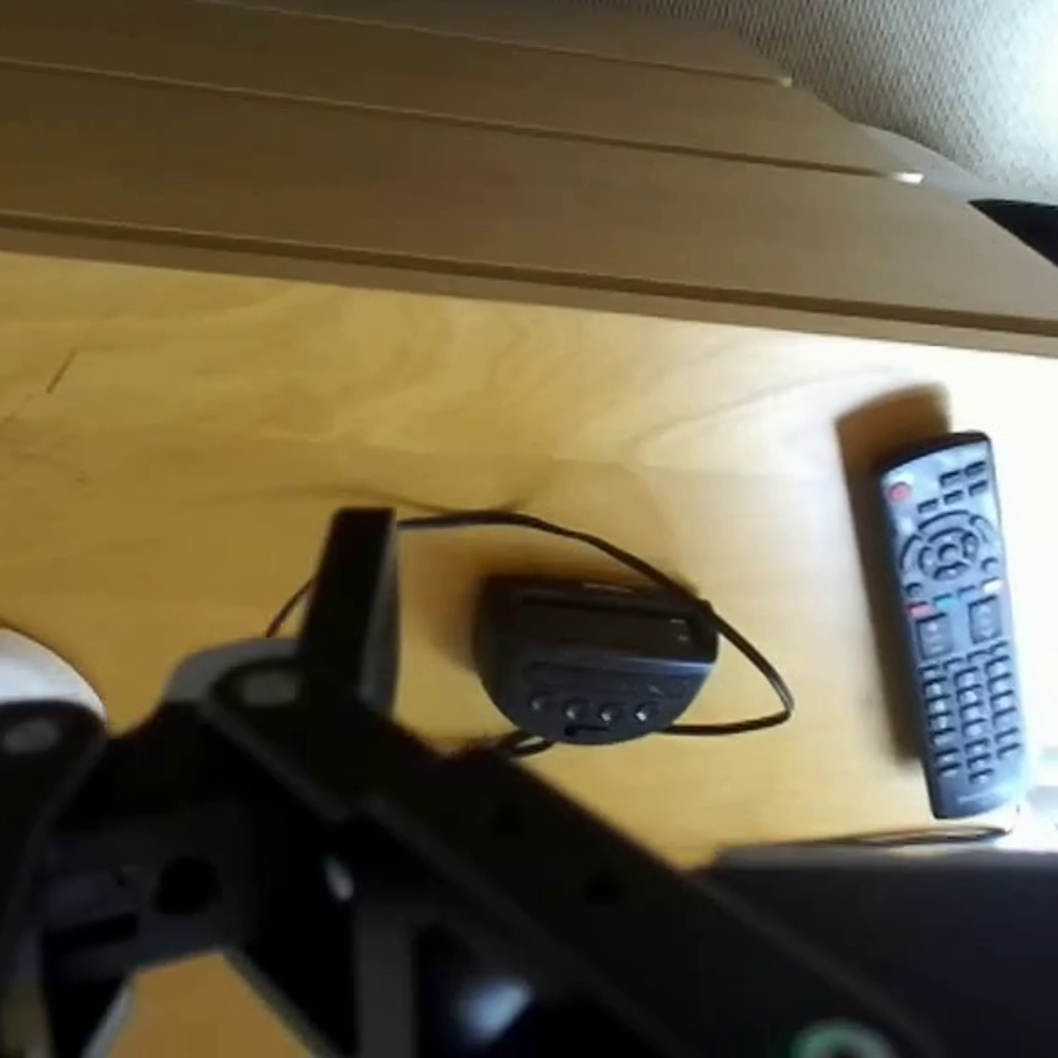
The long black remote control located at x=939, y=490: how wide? Somewhere near 1.8 inches.
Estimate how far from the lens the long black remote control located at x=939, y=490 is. The long black remote control located at x=939, y=490 sits about 21.1 inches away.
